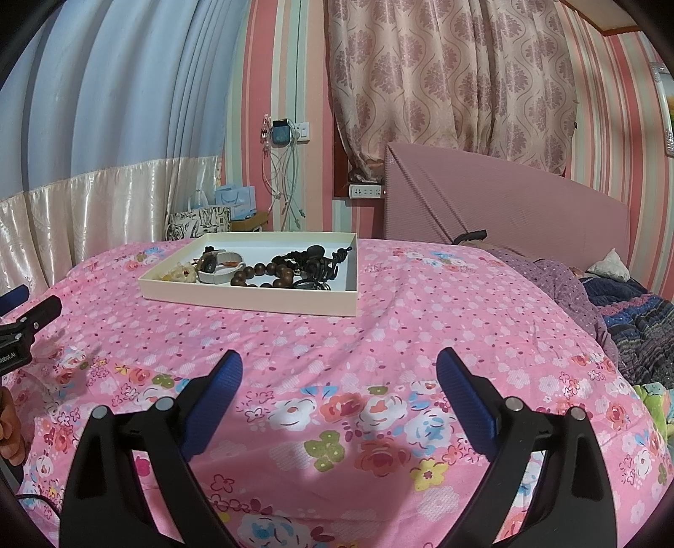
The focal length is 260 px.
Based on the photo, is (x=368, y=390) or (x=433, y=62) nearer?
(x=368, y=390)

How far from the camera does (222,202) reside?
3.570ft

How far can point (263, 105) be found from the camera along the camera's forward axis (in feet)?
3.19

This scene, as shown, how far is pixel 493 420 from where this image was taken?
0.200ft

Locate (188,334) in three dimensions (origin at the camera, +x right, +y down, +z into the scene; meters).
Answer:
(-0.170, 0.064, 0.256)

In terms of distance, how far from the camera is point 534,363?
0.662 feet

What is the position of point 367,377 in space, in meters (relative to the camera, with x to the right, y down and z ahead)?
(0.025, 0.086, 0.211)

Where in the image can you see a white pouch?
[611,266]

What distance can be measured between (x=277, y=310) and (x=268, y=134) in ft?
3.36

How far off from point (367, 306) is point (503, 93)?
1.27m

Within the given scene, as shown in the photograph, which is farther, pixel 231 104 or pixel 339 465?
pixel 231 104

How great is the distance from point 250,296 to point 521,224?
1.25m

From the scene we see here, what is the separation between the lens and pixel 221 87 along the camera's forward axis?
0.88 m

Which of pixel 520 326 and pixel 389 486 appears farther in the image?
pixel 520 326

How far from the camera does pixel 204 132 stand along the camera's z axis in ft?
3.09

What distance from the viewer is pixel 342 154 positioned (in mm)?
1063

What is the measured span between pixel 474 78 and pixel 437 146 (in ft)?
1.35

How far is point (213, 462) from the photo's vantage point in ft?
0.41
